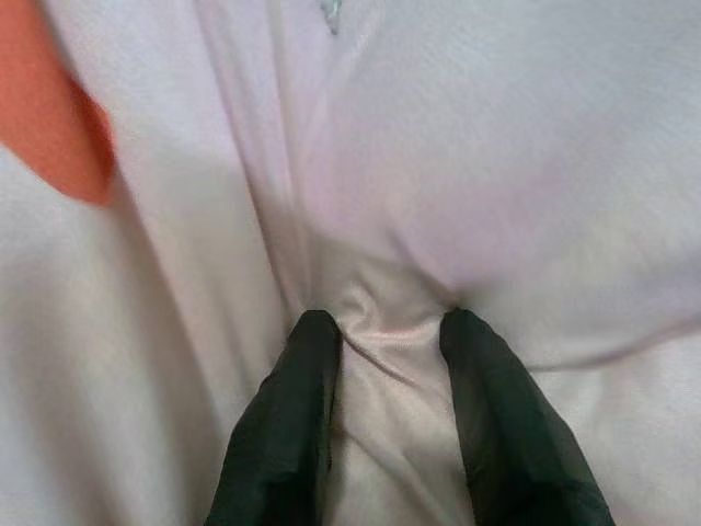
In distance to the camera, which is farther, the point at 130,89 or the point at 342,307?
the point at 342,307

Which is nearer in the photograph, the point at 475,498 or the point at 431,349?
the point at 475,498

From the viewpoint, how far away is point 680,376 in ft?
0.300

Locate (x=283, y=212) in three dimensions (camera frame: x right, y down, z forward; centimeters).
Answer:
(-1.5, -1.1, 9.3)

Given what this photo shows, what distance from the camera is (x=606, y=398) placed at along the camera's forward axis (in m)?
0.093

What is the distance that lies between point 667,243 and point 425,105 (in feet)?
0.175

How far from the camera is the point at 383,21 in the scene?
2.95 inches

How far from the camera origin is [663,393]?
3.80 inches

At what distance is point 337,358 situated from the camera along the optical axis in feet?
0.319

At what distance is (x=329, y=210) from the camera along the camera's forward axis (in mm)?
94

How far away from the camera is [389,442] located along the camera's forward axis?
0.306 ft

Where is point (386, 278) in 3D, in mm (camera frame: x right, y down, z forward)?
(7, 3, 101)

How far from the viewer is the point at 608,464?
0.286 feet

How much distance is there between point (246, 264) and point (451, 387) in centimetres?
4.9

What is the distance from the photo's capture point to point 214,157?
0.088 meters

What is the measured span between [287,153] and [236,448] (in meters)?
0.055

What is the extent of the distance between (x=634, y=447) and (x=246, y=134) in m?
0.103

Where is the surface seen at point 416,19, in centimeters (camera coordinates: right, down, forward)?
(1.0, -4.1, 7.4)

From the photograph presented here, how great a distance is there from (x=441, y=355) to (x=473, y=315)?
11 mm

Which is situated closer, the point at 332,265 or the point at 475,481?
the point at 475,481

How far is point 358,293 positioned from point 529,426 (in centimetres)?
4.5
